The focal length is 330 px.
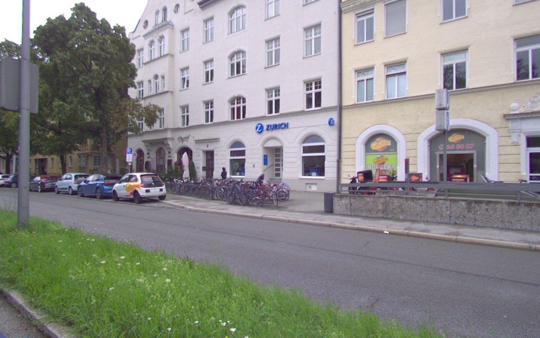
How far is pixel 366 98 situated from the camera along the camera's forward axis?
19919 millimetres

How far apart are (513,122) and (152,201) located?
18208 mm

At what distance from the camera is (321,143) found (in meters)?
21.7

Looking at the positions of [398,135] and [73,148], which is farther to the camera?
[73,148]

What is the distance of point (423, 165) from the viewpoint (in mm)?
17844

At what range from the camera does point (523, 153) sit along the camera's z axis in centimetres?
1542

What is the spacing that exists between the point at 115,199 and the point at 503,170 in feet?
64.8

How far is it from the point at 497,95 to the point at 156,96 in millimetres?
27349

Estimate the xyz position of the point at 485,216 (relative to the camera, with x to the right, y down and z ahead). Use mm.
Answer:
(5685, 1225, 9124)

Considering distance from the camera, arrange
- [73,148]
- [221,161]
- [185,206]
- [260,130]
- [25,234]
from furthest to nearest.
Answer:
[73,148], [221,161], [260,130], [185,206], [25,234]

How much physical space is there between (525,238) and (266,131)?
18.0 meters

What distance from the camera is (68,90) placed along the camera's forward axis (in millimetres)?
23589

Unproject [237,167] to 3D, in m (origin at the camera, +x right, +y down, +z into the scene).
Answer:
(-2.65, -0.10, 26.67)

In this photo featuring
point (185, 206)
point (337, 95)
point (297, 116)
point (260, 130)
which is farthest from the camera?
point (260, 130)

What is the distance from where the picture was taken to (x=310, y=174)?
878 inches

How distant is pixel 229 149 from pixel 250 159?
8.39 feet

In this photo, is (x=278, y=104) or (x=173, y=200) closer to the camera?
(x=173, y=200)

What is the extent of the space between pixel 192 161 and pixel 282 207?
17311mm

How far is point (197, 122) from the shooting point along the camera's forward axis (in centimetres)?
2902

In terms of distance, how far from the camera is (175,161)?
31.0 m

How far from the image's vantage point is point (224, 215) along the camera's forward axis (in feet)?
40.9

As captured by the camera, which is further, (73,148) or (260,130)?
(73,148)

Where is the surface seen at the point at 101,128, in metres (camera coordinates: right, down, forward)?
(-13.32, -3.10, 25.25)
